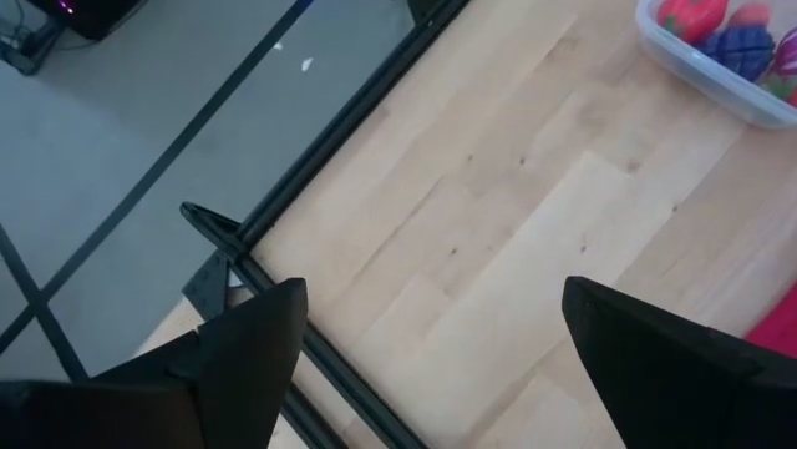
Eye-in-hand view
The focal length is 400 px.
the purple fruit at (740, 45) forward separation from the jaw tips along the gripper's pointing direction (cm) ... 26.2
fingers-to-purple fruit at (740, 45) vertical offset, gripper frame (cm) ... up: 8.5
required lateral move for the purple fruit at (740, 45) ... right
